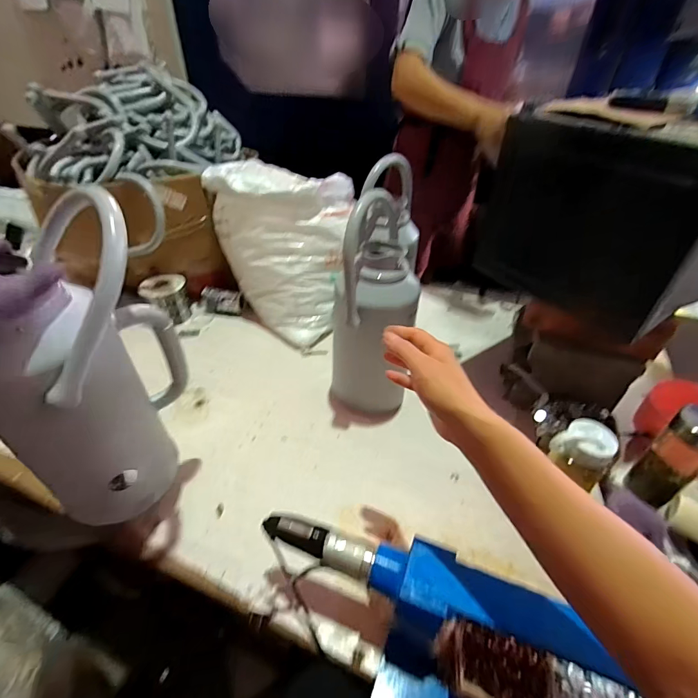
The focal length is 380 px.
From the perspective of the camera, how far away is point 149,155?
101.9 centimetres

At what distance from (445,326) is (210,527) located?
75.9cm

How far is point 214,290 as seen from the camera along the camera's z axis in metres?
1.065

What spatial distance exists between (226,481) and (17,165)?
3.059 feet

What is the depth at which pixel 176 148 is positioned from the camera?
1007mm

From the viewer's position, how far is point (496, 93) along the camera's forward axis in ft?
3.851

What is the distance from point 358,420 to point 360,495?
6.71 inches

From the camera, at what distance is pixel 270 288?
3.217 feet

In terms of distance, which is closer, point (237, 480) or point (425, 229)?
point (237, 480)

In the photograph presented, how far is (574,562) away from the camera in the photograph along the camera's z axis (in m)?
0.289

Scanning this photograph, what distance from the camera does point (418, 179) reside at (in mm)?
1258

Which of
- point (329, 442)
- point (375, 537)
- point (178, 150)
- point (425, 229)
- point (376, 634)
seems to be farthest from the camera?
point (425, 229)

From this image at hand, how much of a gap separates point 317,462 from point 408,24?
1103mm

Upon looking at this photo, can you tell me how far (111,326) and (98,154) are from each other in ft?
2.530

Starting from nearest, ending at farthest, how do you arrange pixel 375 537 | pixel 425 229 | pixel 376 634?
pixel 376 634
pixel 375 537
pixel 425 229

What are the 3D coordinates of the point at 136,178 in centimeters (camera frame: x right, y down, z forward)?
(-49.1, -39.3, 86.9)

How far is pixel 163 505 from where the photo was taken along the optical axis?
64.2cm

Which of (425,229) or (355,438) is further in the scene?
(425,229)

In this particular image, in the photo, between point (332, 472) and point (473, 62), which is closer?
point (332, 472)

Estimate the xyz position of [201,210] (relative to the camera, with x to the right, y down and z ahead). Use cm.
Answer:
(-39.8, -37.4, 101.9)

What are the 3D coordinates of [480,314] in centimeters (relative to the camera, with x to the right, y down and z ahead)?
(39.6, -10.4, 113.2)

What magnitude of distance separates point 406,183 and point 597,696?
35.67 inches

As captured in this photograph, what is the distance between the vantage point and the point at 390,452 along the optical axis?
2.464 ft
